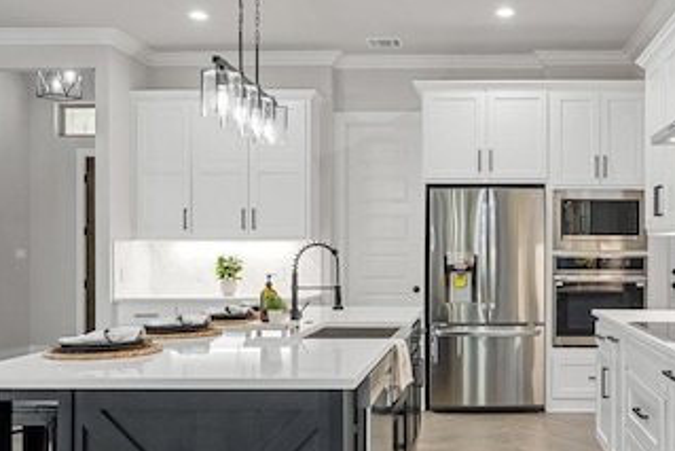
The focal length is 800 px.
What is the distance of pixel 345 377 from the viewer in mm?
2194

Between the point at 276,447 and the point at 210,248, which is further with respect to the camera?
the point at 210,248

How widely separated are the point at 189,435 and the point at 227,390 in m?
0.16

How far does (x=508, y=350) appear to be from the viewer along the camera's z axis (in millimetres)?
5899

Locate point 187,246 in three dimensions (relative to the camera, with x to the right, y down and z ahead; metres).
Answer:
(-1.24, 0.18, 7.05)

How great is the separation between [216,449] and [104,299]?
175 inches

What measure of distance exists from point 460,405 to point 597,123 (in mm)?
2382

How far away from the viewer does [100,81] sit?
645cm

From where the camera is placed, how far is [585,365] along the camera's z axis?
5.79 m

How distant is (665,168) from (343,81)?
3.53 metres

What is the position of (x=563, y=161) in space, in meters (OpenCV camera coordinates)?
(1.72, -0.49, 5.92)

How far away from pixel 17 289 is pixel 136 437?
728 centimetres

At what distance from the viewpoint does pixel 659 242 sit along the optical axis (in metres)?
5.73

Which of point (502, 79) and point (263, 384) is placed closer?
point (263, 384)

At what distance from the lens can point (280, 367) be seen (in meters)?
2.42

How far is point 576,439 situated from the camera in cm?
501

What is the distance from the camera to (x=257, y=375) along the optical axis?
226 centimetres

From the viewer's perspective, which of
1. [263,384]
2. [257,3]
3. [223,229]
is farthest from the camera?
[223,229]

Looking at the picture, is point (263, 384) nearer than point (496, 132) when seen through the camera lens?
Yes

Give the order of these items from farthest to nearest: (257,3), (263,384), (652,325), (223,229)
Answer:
(223,229) > (257,3) > (652,325) > (263,384)

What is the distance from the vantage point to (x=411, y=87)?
691 centimetres

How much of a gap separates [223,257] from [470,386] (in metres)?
2.36

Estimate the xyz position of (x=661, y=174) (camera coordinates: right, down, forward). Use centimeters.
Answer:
(180, -29, 425)
